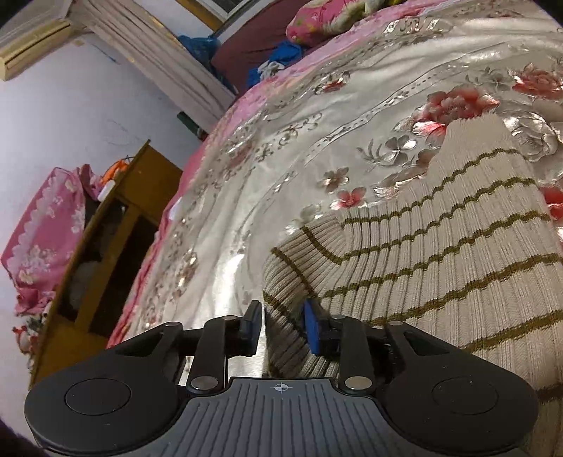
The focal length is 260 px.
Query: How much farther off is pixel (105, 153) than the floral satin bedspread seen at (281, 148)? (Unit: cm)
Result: In this image, pixel (105, 153) is behind the floral satin bedspread seen at (281, 148) by roughly 103.3 cm.
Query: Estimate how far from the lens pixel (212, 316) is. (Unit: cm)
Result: Along the camera's viewing axis, pixel (212, 316) is 29.8 cm out.
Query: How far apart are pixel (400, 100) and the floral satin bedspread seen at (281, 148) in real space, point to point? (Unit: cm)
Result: The estimated distance from the floral satin bedspread seen at (281, 148) to pixel (400, 100) is 20.7 cm.
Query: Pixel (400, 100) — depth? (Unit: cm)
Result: The distance from the camera to pixel (400, 100) is 28.6 cm.
